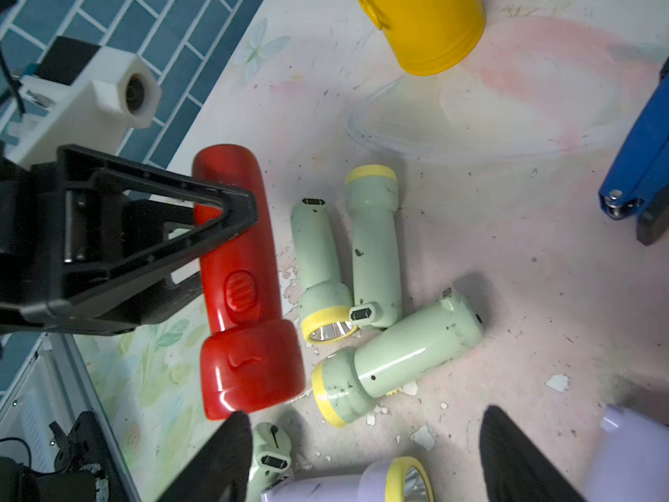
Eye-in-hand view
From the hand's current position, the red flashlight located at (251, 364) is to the left.
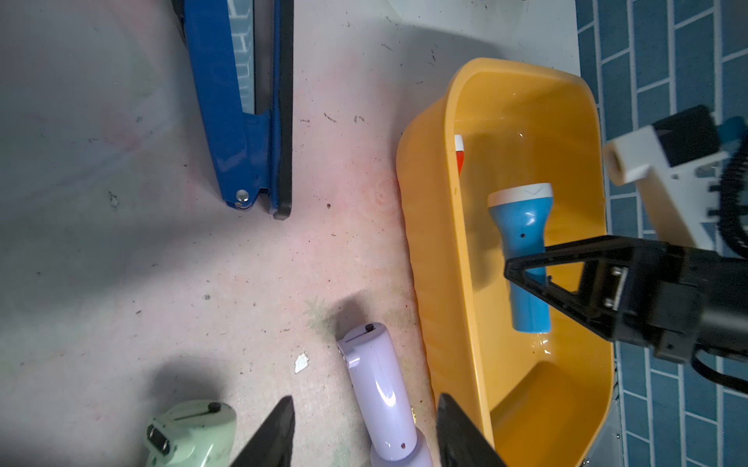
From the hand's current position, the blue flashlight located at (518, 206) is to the right.
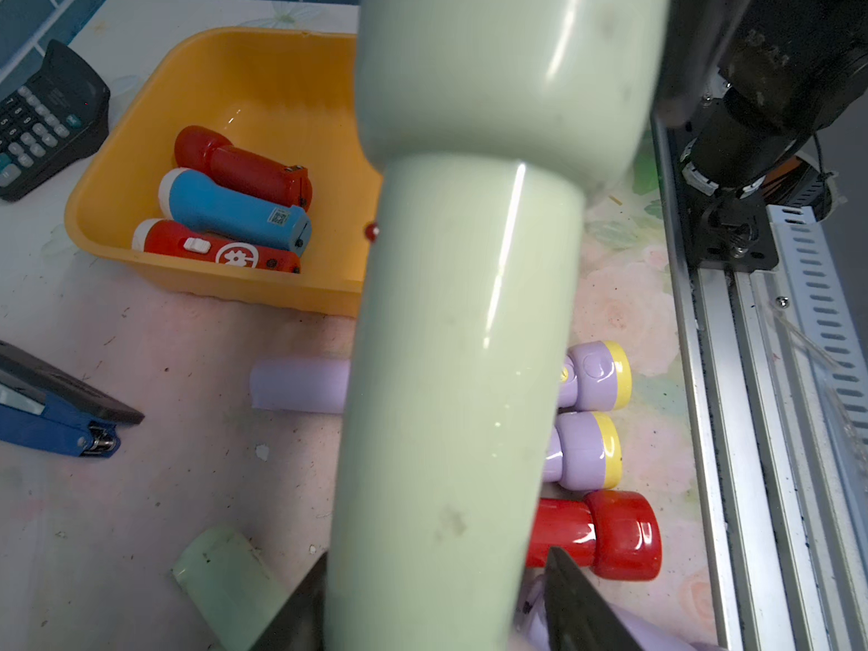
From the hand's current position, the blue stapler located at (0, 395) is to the left.
